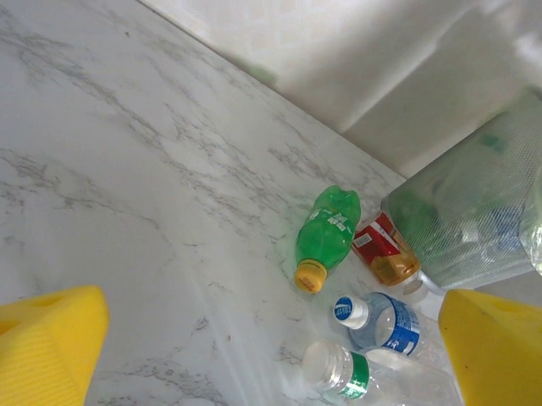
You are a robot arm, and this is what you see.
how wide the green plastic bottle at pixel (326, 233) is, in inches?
2.2 inches
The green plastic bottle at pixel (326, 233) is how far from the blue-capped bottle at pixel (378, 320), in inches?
4.1 inches
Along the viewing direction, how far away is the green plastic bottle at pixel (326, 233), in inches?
14.2 inches
